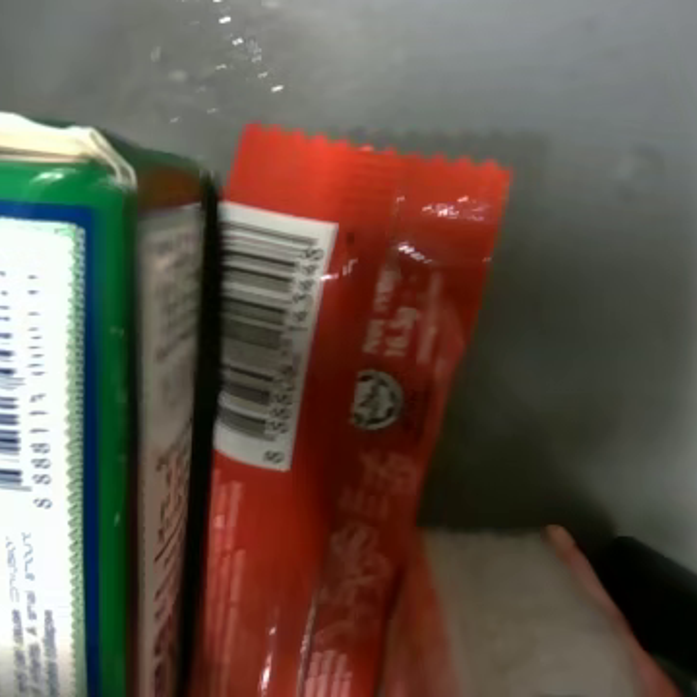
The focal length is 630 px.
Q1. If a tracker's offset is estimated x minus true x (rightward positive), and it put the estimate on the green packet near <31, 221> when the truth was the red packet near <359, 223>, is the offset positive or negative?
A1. Negative

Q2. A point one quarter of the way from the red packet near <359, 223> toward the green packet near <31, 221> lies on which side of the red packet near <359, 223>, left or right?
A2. Left

